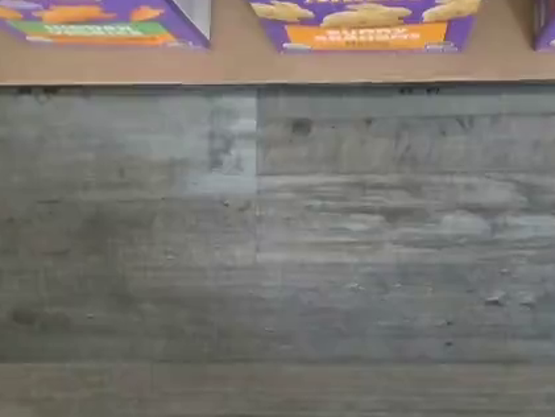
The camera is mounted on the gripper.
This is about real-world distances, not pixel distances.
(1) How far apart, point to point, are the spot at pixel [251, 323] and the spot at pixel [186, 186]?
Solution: Around 0.128 meters, point to point.
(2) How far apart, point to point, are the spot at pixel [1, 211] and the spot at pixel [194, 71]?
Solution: Around 0.221 meters, point to point.
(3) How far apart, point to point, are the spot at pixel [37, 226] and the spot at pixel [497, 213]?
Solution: Around 0.388 meters, point to point.
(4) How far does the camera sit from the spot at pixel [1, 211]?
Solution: Roughly 0.699 meters.
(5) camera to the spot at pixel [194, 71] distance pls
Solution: Somewhere near 0.611 meters.
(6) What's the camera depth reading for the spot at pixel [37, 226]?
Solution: It's about 0.694 meters away.
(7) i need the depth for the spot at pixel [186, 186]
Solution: 0.678 meters.
